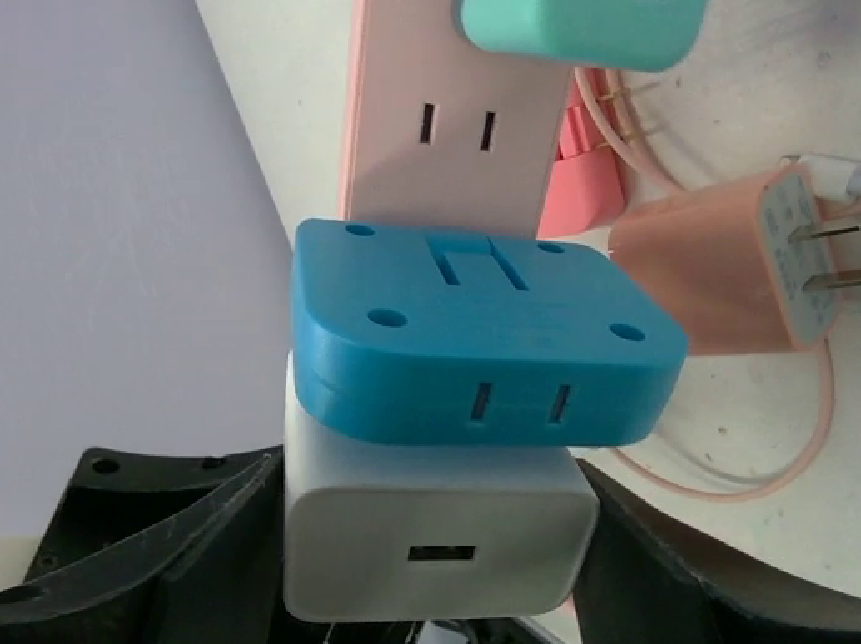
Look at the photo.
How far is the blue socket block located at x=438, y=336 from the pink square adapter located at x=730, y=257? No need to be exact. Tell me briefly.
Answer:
Close to 3 inches.
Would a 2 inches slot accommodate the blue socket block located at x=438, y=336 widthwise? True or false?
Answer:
False.
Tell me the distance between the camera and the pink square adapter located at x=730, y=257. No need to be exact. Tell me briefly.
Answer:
Depth: 6 inches.
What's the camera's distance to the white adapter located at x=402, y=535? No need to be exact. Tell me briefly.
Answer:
It's 4 inches away.
